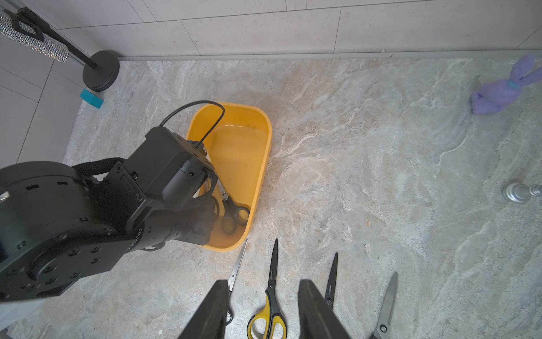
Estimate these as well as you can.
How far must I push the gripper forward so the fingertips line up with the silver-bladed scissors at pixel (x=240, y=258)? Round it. About 21 centimeters.
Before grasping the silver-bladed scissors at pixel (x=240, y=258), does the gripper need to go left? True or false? True.
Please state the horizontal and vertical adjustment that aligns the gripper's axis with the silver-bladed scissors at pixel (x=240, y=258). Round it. Left by 5 centimeters, down by 21 centimeters.
